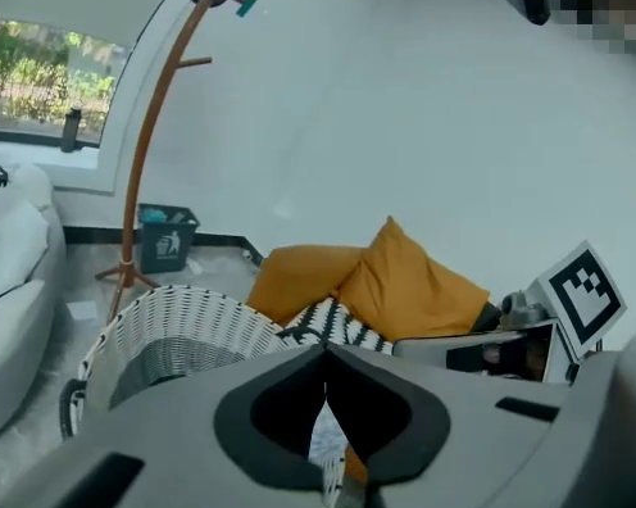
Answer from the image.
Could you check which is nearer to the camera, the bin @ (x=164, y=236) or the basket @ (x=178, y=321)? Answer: The basket
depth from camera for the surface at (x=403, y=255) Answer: About 61.8 cm
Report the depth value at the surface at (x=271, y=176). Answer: About 113.1 cm
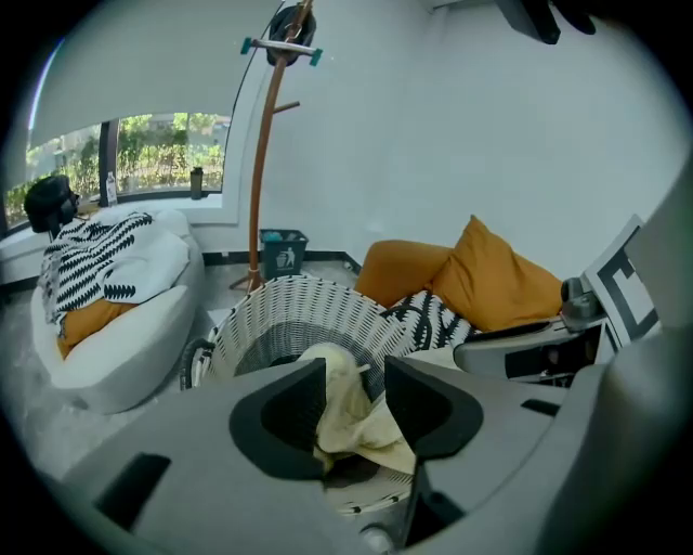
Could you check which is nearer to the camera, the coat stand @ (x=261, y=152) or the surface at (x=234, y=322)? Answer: The surface at (x=234, y=322)
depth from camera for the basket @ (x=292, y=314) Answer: About 44.1 cm
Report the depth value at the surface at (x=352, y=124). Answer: About 81.9 cm
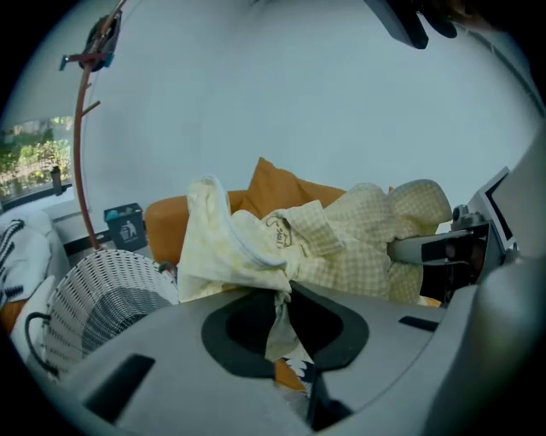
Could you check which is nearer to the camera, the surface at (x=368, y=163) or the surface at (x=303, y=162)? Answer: The surface at (x=368, y=163)
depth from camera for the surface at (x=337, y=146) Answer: About 58.6 cm
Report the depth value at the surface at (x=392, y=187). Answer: About 47.9 cm
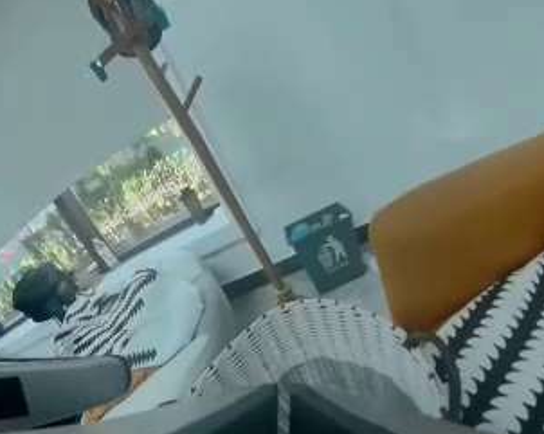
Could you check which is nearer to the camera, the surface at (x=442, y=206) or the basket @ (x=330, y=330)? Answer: The surface at (x=442, y=206)
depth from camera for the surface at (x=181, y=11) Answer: About 94.3 cm
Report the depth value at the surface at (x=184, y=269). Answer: About 102.1 cm
